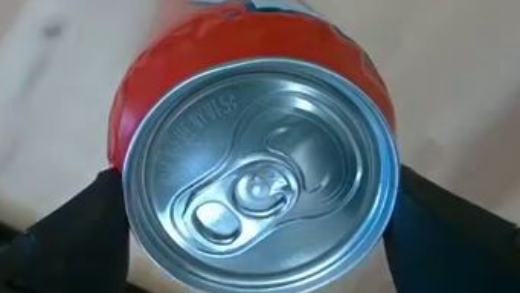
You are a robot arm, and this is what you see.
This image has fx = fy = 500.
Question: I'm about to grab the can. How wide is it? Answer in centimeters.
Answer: About 5.8 centimetres, judging by the image.

